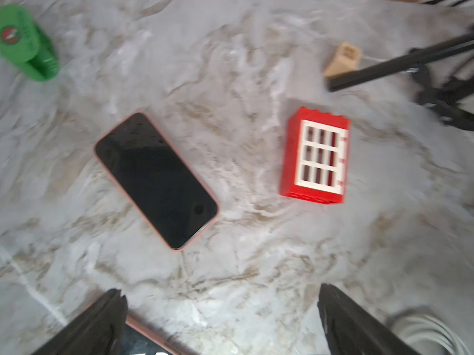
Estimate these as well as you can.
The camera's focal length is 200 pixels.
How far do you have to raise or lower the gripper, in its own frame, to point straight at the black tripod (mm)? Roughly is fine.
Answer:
up by 65
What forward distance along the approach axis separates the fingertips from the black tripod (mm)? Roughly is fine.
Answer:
222
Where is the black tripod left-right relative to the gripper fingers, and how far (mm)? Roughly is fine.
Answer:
right by 299
